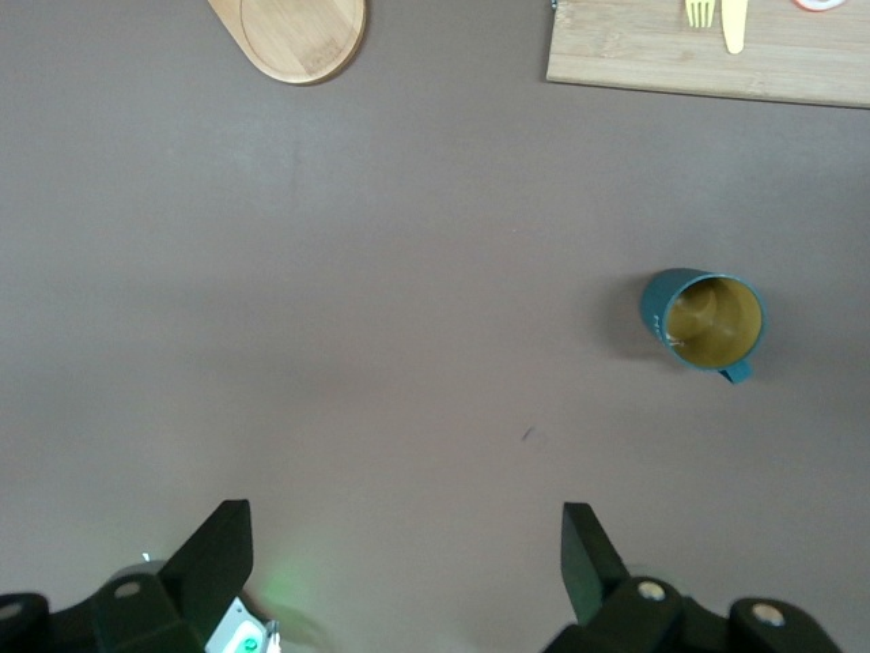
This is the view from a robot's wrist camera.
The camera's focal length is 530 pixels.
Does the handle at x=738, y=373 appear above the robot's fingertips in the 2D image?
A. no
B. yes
B
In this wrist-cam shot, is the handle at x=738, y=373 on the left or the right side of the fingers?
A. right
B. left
A
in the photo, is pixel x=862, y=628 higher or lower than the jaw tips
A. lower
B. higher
A
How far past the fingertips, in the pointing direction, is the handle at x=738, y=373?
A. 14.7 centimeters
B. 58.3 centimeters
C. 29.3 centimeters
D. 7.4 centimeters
C
